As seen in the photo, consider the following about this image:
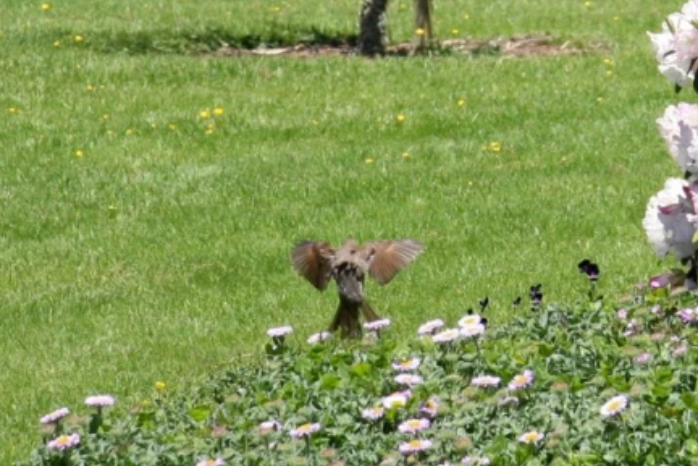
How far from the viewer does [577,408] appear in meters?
12.0

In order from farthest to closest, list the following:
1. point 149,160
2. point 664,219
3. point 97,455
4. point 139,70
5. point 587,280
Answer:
point 139,70 > point 149,160 > point 587,280 > point 664,219 > point 97,455

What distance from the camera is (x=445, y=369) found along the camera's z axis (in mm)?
13603

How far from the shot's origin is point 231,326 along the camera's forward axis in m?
17.0

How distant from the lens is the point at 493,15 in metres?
34.6

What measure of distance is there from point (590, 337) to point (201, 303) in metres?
4.45

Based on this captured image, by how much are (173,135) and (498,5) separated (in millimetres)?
10587

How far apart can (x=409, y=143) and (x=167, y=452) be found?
12642 millimetres

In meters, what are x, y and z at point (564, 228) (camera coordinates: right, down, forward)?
(1.15, -0.02, 19.93)

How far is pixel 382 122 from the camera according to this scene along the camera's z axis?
25726 millimetres

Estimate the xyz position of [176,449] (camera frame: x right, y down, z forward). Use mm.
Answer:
(-563, 706, 12218)

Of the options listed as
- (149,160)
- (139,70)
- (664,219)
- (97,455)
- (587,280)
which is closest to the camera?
(97,455)

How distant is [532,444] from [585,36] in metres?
20.5

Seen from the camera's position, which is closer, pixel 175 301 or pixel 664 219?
pixel 664 219

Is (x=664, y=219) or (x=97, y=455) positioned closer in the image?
(x=97, y=455)

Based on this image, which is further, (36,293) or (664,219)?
(36,293)

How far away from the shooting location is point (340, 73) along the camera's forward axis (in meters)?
28.7

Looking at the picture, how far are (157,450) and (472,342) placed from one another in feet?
7.13

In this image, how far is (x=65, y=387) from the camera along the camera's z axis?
49.7 feet

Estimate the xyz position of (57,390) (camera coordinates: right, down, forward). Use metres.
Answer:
(-1.18, 0.64, 15.07)

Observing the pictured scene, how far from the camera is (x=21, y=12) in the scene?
35799 millimetres

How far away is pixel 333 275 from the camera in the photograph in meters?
14.6

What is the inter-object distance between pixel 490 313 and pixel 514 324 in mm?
1860
